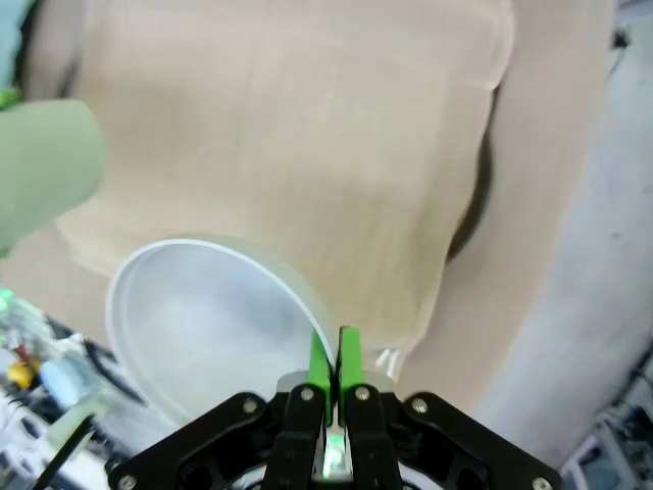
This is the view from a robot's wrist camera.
The actual distance between the pale blue-white bowl near [204, 317] and point [446, 36] is close to 27.0 centimetres.
Of the pale blue-white bowl near [204, 317] and point [415, 449], the lower depth value goes to point [415, 449].
Subtracting the depth of point [446, 36] from that of point [264, 146] gives 5.2 centimetres.
